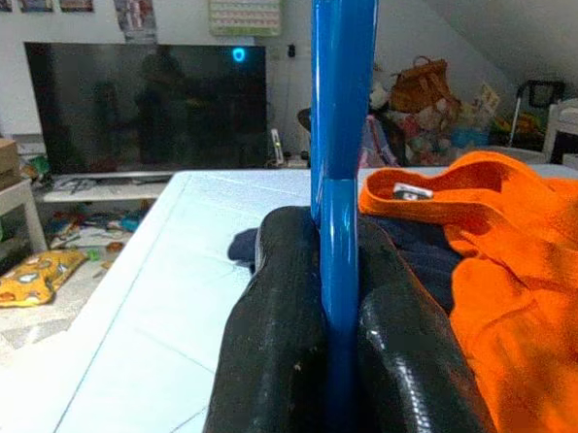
[request] which is deeper point (522, 276) or the blue bar located at (342, 123)
[reply] point (522, 276)
[request] Checking: how far is point (499, 316) from my camera right now?
[reply] approximately 0.216 meters
[request] Distance from the blue bar located at (342, 123) to point (149, 326)?
[reply] approximately 0.284 meters
[request] What's the distance to point (149, 326) from the camera position?
[reply] approximately 0.304 meters
